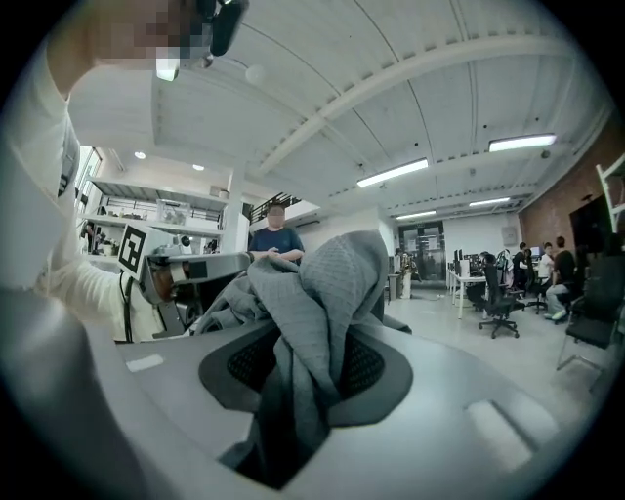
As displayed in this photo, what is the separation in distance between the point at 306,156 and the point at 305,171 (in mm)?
461

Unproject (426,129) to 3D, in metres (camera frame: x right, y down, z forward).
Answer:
(1.663, -1.673, 1.433)

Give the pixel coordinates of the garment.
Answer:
[313,302]

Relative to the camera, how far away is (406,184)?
9.868ft

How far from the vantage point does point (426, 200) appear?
3733 mm

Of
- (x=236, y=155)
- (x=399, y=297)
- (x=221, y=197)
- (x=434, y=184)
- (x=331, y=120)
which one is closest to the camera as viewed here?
(x=331, y=120)

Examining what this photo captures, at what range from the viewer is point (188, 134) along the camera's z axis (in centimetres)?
155.2

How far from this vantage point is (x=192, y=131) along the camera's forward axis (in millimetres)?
1524

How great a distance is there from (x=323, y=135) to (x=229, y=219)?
6.342ft

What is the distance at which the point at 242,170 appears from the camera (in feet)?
7.725

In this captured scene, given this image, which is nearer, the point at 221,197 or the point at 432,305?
the point at 221,197

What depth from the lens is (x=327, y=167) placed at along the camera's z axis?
8.857 feet

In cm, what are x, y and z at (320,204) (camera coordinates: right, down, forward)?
(31.7, -116.0, 394.6)

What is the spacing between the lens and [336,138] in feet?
6.267

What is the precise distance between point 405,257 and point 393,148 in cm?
301.7

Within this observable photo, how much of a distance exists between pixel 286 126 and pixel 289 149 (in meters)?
0.341

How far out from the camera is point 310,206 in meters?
4.705

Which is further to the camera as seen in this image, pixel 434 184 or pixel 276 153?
pixel 434 184
